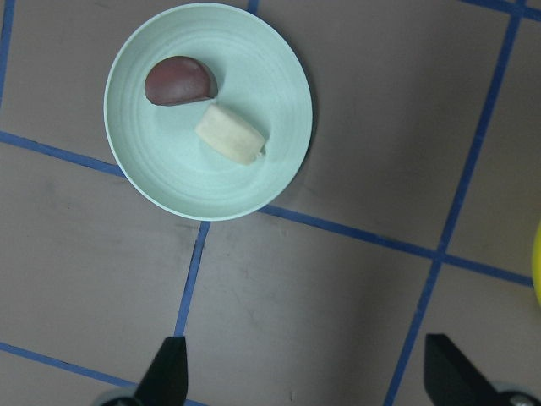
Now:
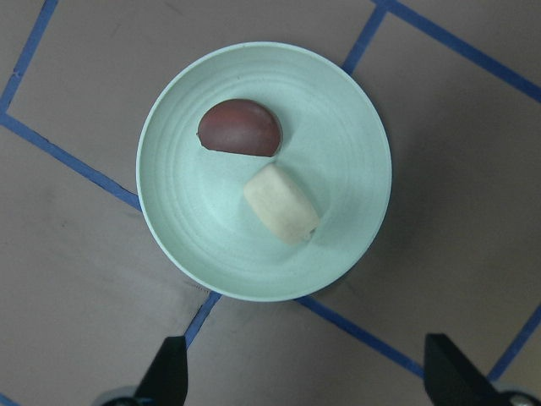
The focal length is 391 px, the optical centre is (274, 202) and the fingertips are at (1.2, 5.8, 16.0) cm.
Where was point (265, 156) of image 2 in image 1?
[205, 99]
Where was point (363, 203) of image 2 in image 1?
[295, 115]
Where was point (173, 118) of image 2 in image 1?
[127, 92]
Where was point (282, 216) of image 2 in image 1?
[234, 144]
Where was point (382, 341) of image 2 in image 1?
[348, 226]
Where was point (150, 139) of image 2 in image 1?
[113, 113]
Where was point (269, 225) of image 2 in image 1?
[228, 158]
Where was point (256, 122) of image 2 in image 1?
[186, 70]
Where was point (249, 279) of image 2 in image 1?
[225, 205]
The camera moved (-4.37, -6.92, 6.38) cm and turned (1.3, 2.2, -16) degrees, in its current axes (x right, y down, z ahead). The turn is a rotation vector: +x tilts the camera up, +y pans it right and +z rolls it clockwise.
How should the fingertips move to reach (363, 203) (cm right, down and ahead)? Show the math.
In image 1: (295, 115)
Lens distortion: small
Without the rotation = (295, 115) rotated by (-1.3, -2.2, 16) degrees = (302, 131)
Parallax in y = 131 - 203 = -72 px
Pixels from centre = 131 - 202 = -71 px
Depth = (focal length · move down - pixels from centre · move ahead) / parallax = (391 · (-6.92) - (-71) · 6.38) / (-72) = (-2705.72 - (-452.98)) / (-72) = -2252.74 / (-72) = 31.3 cm
Right of the camera = (x - centre x) · depth / focal length = (363 - 274) · 31.3 / 391 = 7.1 cm
Down from the camera = (y - centre y) · depth / focal length = (203 - 202) · 31.3 / 391 = 0.1 cm
Offset = (right, down, depth) - fingertips = (7.1, 0.1, 31.3) - (1.2, 5.8, 16.0) = (5.9, -5.7, 15.3) cm
Between the fingers? no
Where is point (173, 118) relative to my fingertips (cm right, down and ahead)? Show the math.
In image 1: (127, 92)
Lens distortion: small
Without the rotation = (127, 92) rotated by (-1.3, -2.2, 16) degrees = (146, 62)
Parallax in y = 62 - 118 = -56 px
Pixels from centre = 62 - 202 = -140 px
Depth = (focal length · move down - pixels from centre · move ahead) / parallax = (391 · (-6.92) - (-140) · 6.38) / (-56) = (-2705.72 - (-893.2)) / (-56) = -1812.52 / (-56) = 32.4 cm
Right of the camera = (x - centre x) · depth / focal length = (173 - 274) · 32.4 / 391 = -8.4 cm
Down from the camera = (y - centre y) · depth / focal length = (118 - 202) · 32.4 / 391 = -7.0 cm
Offset = (right, down, depth) - fingertips = (-8.4, -7.0, 32.4) - (1.2, 5.8, 16.0) = (-9.6, -12.8, 16.4) cm
Between the fingers? no
